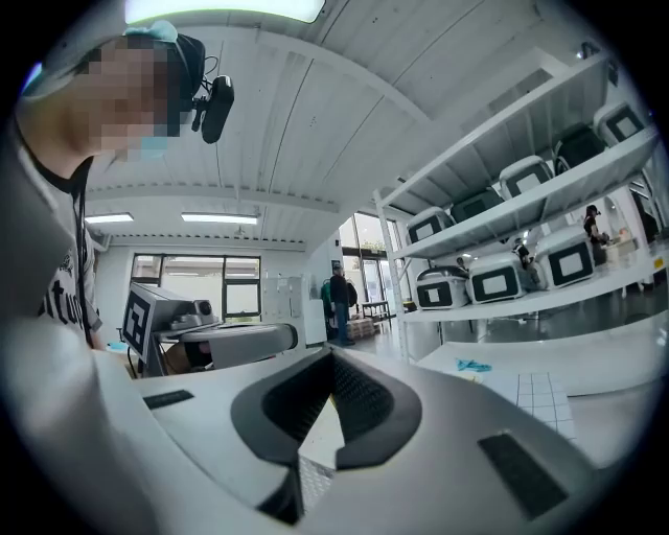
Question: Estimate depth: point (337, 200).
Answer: Maybe 255 cm.

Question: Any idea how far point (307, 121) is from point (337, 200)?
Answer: Just about 140 cm.

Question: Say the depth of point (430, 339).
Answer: I'd estimate 232 cm.

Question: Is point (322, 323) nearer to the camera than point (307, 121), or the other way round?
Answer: Closer: point (307, 121)

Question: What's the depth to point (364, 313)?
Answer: That's 376 cm.

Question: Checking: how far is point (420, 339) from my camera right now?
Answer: I'd say 243 cm.

